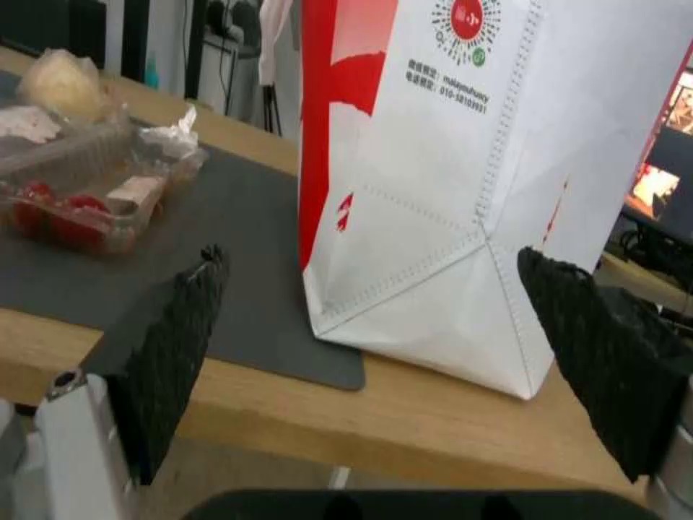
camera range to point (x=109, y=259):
26 centimetres
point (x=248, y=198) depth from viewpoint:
45 centimetres
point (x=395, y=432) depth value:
26 centimetres
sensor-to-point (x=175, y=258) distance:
30 centimetres
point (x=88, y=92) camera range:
42 centimetres
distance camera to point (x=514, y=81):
23 centimetres
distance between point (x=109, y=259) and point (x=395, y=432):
24 centimetres
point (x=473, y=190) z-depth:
25 centimetres
